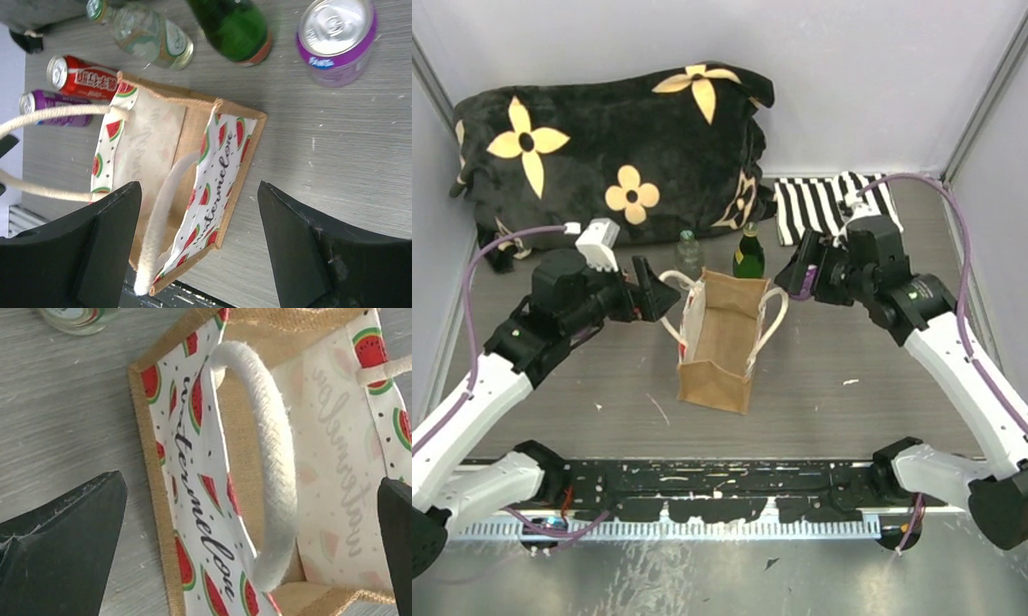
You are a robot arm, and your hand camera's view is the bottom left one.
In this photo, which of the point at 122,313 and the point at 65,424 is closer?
the point at 65,424

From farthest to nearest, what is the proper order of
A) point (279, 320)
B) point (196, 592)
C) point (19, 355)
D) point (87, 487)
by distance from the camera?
point (19, 355)
point (196, 592)
point (279, 320)
point (87, 487)

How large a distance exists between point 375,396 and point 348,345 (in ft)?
0.14

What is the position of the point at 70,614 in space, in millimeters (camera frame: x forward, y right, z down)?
(115, -32, 37)

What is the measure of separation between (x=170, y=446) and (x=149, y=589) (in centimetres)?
11.8

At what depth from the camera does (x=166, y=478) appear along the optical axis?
339 millimetres

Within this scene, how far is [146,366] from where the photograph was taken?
1.134ft

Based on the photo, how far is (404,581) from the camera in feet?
0.39

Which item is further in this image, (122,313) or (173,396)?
(122,313)

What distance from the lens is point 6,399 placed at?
0.34 meters

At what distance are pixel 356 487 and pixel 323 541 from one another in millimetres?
64

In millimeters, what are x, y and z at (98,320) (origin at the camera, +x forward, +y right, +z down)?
(336, -79, -104)

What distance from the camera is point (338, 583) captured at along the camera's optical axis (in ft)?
1.18

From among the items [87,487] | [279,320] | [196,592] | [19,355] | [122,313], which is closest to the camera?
[87,487]

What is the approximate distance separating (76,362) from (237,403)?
0.14 m

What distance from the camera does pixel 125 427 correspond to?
1.217 ft

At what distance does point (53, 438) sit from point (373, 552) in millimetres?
252

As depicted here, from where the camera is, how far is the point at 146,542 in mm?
364

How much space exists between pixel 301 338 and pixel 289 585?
20.4 centimetres

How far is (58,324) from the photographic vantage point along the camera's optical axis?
34.0 cm

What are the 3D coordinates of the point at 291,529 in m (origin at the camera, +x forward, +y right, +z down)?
(0.150, 0.029, 0.023)

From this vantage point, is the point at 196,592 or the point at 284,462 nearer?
the point at 284,462

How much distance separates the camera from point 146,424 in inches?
14.01
